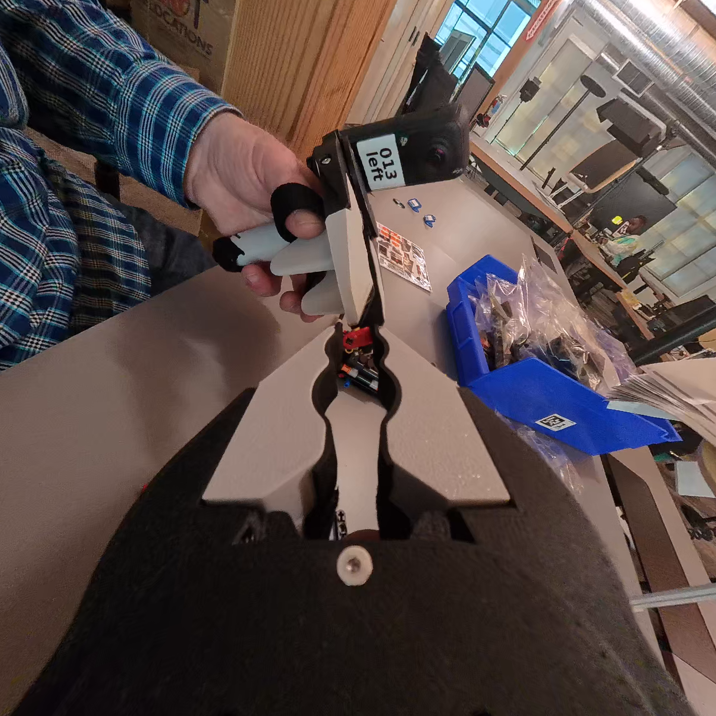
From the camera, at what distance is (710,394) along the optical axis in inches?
9.51

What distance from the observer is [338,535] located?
0.21 m

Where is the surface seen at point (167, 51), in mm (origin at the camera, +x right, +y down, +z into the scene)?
(-1299, -2092, 2049)

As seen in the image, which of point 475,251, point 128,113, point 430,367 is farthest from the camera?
point 475,251

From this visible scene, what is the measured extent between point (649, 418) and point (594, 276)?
4.61 m

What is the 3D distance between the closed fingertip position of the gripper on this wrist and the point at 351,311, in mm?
9

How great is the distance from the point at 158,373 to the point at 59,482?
0.08 metres

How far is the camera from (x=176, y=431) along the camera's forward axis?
0.648 ft

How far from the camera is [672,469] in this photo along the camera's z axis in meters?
2.38

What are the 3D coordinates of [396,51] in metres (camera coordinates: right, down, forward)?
(0.494, -3.883, 3.807)

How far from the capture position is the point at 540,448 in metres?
0.38

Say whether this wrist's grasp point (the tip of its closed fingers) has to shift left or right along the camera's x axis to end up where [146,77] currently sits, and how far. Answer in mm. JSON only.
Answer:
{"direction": "left", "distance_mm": 141}

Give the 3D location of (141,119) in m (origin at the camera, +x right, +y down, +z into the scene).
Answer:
(-0.147, -0.162, 0.204)

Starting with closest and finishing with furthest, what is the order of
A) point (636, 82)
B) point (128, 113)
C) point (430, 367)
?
1. point (430, 367)
2. point (128, 113)
3. point (636, 82)

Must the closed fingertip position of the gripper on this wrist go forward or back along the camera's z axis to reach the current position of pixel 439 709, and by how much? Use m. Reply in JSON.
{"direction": "back", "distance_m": 0.116}

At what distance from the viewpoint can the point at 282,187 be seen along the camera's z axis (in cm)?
18.2

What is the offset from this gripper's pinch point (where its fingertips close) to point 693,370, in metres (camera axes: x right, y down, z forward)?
(0.302, 0.026, 0.119)

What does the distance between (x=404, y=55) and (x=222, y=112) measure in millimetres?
5405

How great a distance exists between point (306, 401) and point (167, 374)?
0.18 m

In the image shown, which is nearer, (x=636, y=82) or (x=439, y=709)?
(x=439, y=709)

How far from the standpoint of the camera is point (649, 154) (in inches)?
55.43

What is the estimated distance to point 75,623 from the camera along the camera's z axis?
0.05 metres

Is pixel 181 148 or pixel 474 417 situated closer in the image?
pixel 474 417

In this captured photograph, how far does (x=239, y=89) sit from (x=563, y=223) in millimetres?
1644

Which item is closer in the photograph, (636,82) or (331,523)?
(331,523)

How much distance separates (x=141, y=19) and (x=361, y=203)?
3.11 metres

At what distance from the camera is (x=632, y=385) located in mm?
298
